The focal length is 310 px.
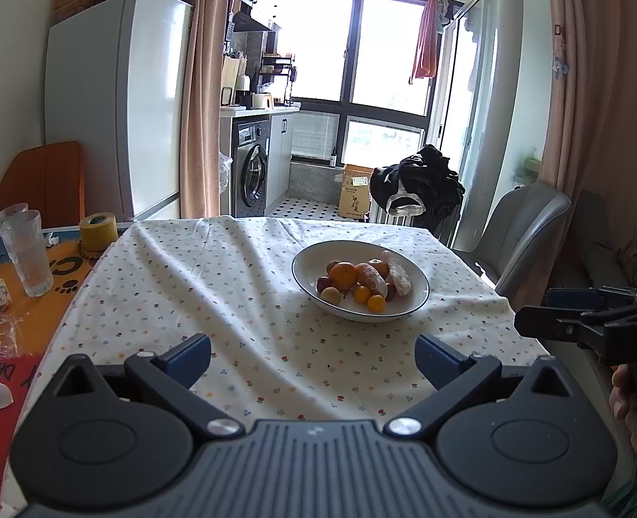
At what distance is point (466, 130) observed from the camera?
5.073 ft

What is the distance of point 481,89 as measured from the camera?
1.372 metres

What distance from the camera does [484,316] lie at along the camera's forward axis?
18.12 inches

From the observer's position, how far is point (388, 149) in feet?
9.479

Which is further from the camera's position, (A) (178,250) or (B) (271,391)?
(A) (178,250)

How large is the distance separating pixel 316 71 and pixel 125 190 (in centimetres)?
244.3

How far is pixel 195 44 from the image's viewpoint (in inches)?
39.95

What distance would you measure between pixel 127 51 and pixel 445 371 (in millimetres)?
1160

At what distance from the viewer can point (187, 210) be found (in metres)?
1.331

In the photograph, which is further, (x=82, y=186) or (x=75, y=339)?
(x=82, y=186)

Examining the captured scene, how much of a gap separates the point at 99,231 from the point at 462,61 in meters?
2.439

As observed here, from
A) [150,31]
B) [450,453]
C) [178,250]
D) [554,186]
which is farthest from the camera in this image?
[554,186]

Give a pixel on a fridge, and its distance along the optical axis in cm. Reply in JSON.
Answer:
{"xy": [122, 105], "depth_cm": 79.5}

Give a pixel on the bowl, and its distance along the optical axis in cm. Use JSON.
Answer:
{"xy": [417, 286], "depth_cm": 47.1}

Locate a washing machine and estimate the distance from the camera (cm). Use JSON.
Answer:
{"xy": [250, 174], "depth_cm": 200.3}

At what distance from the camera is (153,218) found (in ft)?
3.628

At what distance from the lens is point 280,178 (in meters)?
2.741

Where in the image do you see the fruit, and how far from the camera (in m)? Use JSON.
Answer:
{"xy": [361, 281], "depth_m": 0.463}

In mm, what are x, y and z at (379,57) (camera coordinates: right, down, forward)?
(574, -1880, 2414)

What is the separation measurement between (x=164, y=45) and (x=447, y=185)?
134.7cm

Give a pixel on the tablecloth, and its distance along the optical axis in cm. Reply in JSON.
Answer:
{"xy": [233, 300], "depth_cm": 43.1}

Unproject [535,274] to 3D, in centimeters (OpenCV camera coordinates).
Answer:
(100.4, 6.7, 117.9)

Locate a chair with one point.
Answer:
(522, 230)
